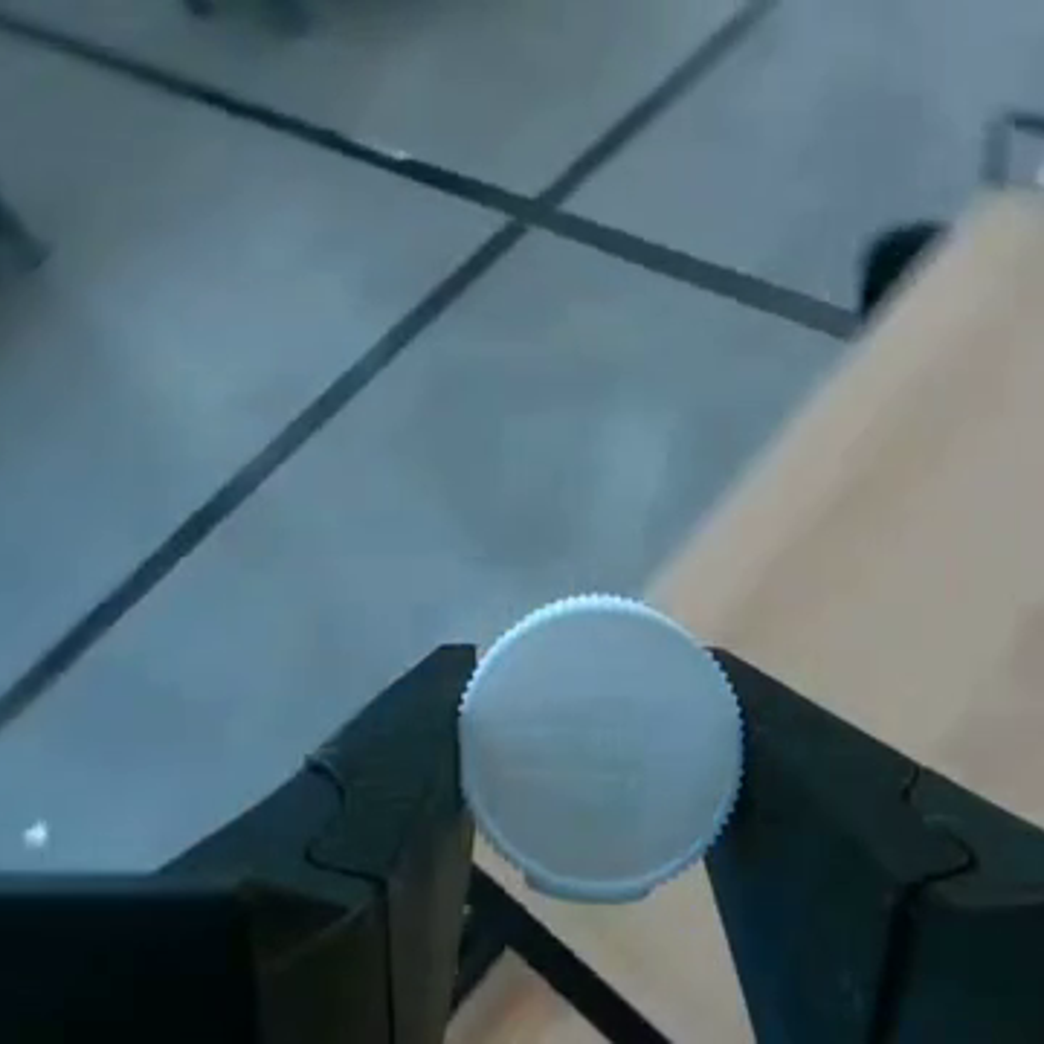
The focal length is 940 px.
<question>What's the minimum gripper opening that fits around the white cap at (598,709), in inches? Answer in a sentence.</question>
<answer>The real-world width of the white cap at (598,709) is close to 1.0 inches.</answer>
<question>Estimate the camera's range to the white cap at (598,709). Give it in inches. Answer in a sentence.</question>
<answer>From the look of it, the white cap at (598,709) is 3.4 inches from the camera.</answer>
